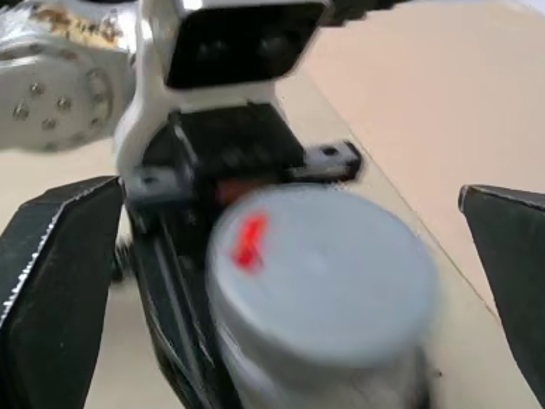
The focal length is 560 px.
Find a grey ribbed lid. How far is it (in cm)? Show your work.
Location: (339, 290)
Edges: (210, 271), (437, 282)
Size in the image = √((437 - 210)² + (282 - 271)²) = 227 px
Real size ≈ 4.3 cm
Depth = focal length × real size / size in the image = 560 × 4.3 / 227 = 10.6 cm
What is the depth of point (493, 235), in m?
0.093
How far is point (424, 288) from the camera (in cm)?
10.4
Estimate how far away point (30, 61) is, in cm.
20.9
